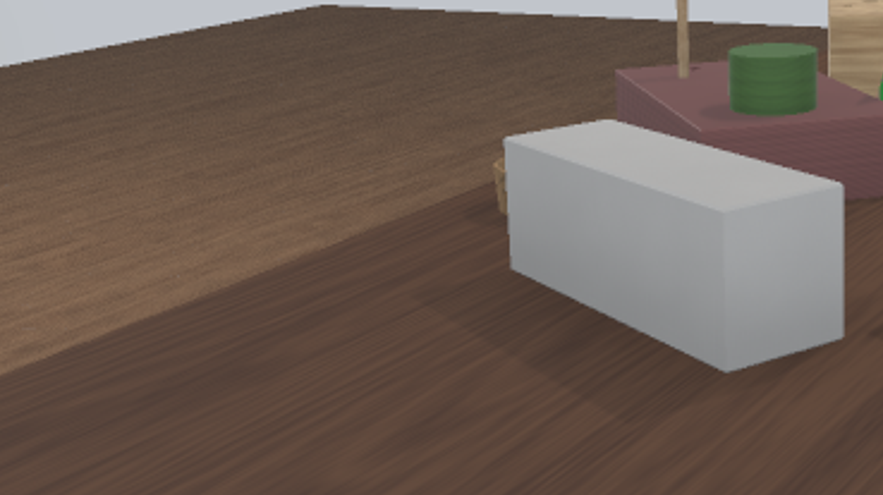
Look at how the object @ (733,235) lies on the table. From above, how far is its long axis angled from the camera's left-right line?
63°
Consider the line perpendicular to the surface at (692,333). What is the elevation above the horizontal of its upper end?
0°
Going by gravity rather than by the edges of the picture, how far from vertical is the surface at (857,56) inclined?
0°
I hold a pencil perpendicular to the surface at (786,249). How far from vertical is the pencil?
90°
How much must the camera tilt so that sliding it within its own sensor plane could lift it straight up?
17°
